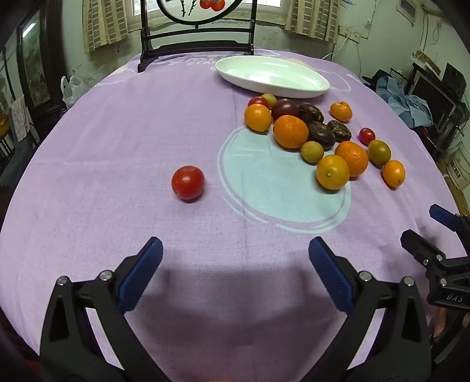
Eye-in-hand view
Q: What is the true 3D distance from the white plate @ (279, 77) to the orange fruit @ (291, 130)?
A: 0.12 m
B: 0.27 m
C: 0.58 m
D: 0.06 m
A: B: 0.27 m
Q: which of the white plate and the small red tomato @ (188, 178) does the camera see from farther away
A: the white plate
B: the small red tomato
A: A: the white plate
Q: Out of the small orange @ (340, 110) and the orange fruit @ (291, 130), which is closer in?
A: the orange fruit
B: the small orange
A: A: the orange fruit
